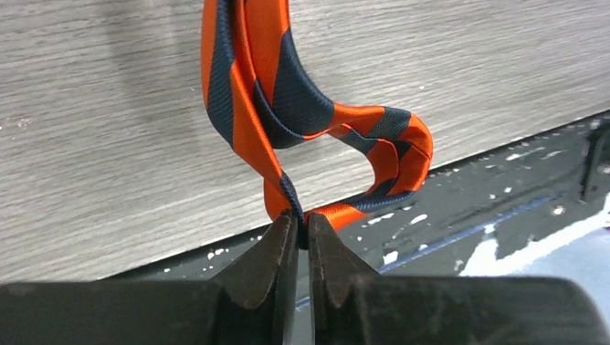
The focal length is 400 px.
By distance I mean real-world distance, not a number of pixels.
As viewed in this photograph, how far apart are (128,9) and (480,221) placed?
27.9 centimetres

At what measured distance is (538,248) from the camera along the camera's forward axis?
0.361 meters

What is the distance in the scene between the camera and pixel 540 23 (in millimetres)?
259

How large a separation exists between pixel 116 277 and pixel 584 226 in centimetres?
41.7

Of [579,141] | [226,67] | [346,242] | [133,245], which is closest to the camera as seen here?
[226,67]

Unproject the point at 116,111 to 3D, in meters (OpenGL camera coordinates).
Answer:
(-0.081, 0.026, -0.169)

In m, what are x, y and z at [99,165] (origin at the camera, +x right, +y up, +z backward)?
(-0.091, 0.003, -0.175)

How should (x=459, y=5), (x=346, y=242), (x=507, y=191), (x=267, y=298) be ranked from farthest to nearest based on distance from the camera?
(x=507, y=191) → (x=346, y=242) → (x=459, y=5) → (x=267, y=298)

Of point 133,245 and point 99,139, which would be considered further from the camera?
point 133,245

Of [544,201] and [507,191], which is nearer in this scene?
[507,191]

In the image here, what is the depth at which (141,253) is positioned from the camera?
0.653ft

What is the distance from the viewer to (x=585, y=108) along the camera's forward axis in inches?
12.47

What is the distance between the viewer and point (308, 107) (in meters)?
0.126

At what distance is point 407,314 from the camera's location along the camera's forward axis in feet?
0.106

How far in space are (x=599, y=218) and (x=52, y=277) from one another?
465mm

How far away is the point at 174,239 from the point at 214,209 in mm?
25

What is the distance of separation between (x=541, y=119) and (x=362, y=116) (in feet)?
0.738

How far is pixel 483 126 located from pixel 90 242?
0.820ft

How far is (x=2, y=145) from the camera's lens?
6.15 inches

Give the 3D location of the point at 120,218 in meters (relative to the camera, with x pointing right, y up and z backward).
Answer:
(-0.088, -0.022, -0.188)

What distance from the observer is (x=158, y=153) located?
7.24 inches

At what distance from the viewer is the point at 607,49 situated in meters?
0.301
